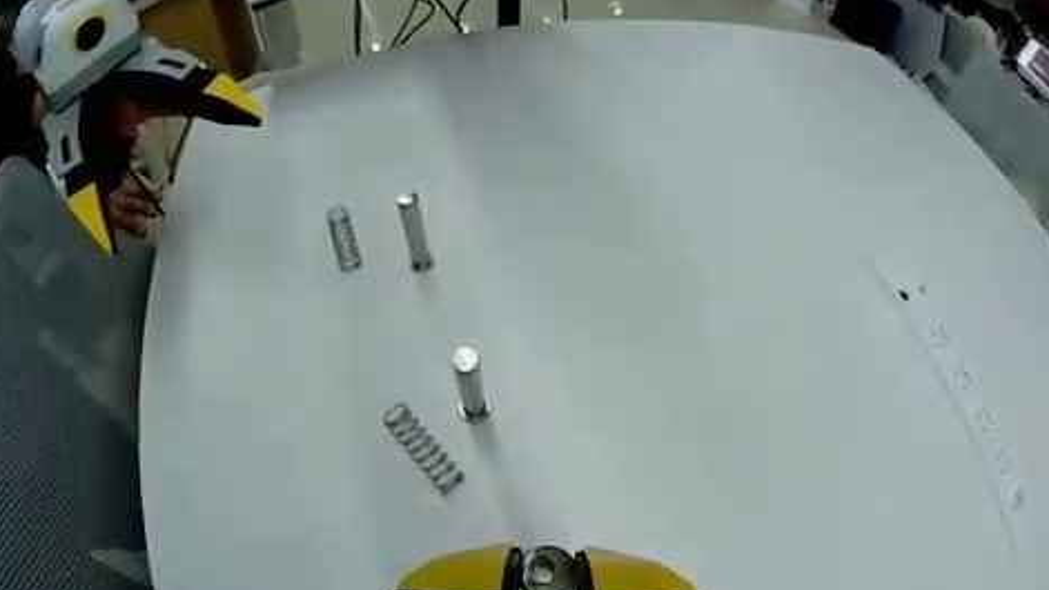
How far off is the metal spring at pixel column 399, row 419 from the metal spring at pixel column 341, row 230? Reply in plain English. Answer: roughly 5.7 inches
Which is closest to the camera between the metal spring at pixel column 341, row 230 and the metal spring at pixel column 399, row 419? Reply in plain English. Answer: It's the metal spring at pixel column 399, row 419.
